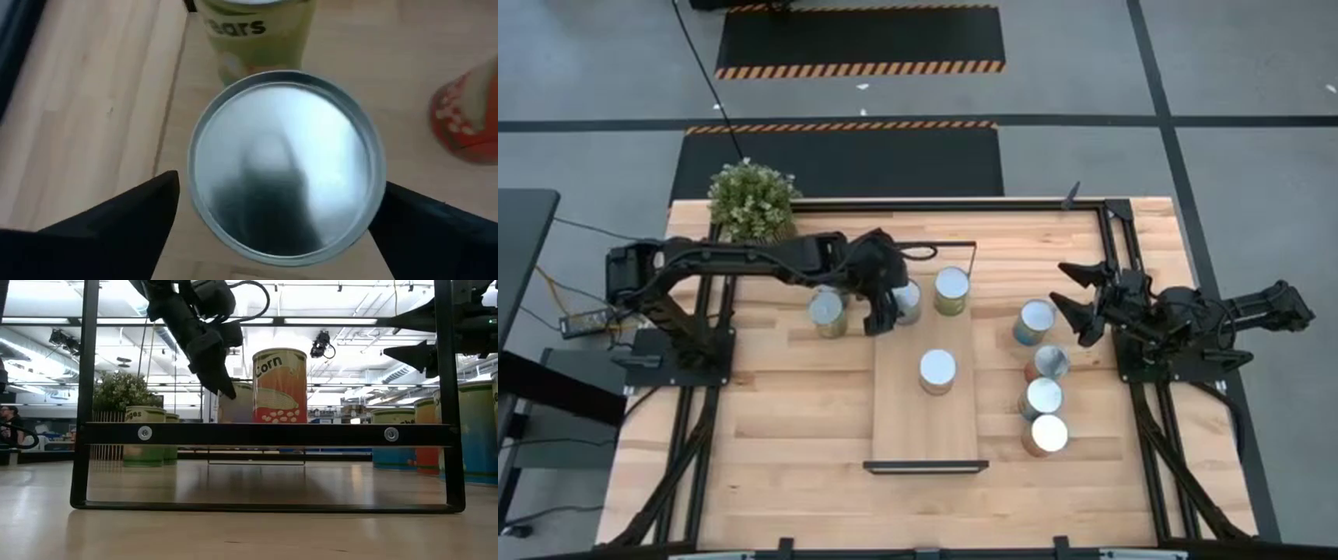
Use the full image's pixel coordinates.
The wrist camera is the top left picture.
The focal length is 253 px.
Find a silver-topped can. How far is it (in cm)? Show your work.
Location: (284, 158)
Edges: (190, 175), (384, 162)
Size in the image = √((384 - 190)² + (175 - 162)²) = 194 px
True size ≈ 6.6 cm
Depth = focal length · true size / size in the image = 253 · 6.6 / 194 = 8.6 cm
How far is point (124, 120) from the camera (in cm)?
22.9
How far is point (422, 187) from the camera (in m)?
0.175
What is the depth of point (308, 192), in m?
0.086
